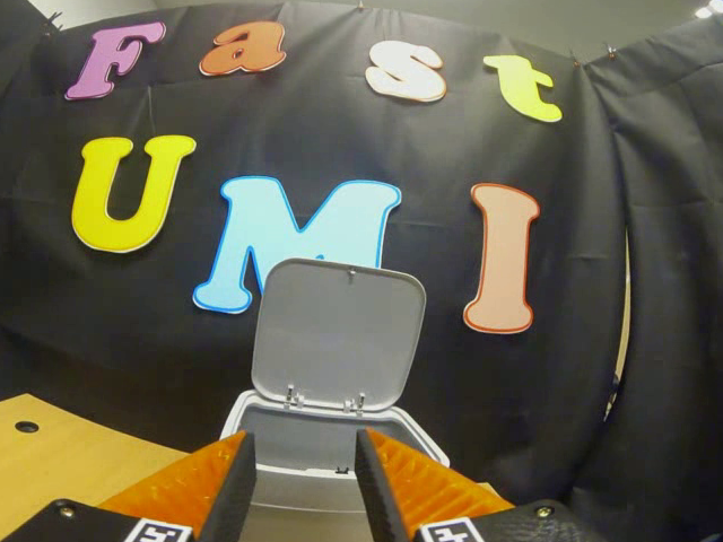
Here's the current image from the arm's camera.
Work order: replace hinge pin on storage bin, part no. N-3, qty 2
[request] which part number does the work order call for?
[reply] The work order calls for part number N-3.
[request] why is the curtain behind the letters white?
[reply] It isn't white, it's black.
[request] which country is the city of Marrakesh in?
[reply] Morocco
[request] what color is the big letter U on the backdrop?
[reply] The letter U is yellow.
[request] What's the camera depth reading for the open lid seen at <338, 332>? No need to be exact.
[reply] about 41cm
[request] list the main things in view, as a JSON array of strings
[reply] ["dark curtain", "cut-out letters", "container with hinged lid", "wooden table", "gripper fingers", "printed square markers"]
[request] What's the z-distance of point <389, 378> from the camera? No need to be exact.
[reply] about 43cm
